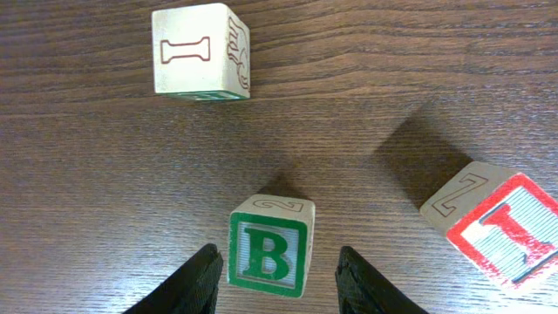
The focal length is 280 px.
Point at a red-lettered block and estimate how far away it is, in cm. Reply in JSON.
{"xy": [491, 209], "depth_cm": 8.7}
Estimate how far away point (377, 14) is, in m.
0.119
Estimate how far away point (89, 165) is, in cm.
15.6
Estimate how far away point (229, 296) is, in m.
0.143
